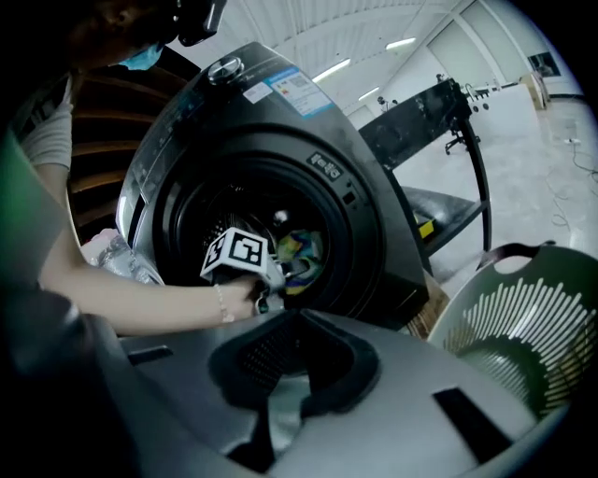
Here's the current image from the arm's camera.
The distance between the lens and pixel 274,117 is 0.17 m.
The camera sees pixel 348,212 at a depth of 0.24 m.
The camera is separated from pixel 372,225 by 0.24 m.
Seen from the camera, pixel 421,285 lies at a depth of 0.31 m.
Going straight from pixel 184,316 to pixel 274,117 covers 0.31 m.
